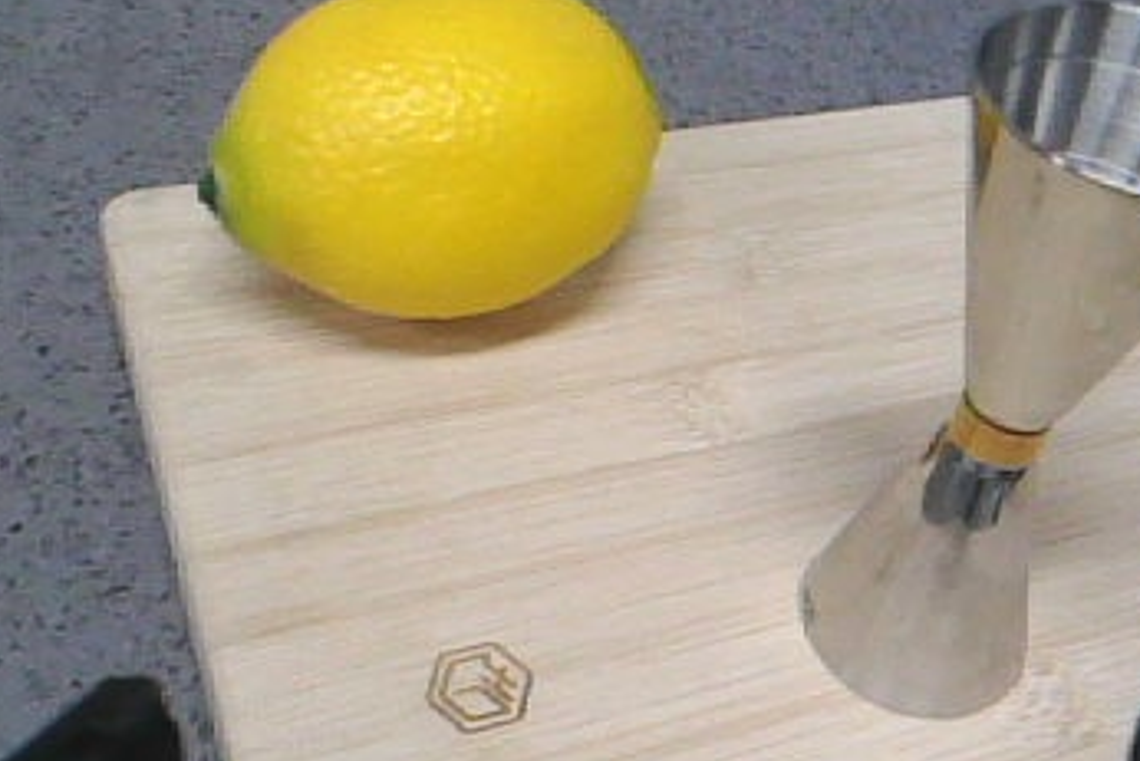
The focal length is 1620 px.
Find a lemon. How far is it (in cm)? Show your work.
Location: (439, 140)
Endpoints: (265, 52), (622, 230)
Span in pixels = sqrt((622 - 265)^2 + (230 - 52)^2) = 399 px
Physical span: about 7.4 cm
Depth = focal length * physical span / span in pixels = 1620 * 7.4 / 399 = 30.0 cm
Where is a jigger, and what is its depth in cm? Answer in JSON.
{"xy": [1135, 143], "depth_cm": 22.9}
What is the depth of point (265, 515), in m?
0.29
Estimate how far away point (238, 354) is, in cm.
31.3
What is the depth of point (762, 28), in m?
0.47
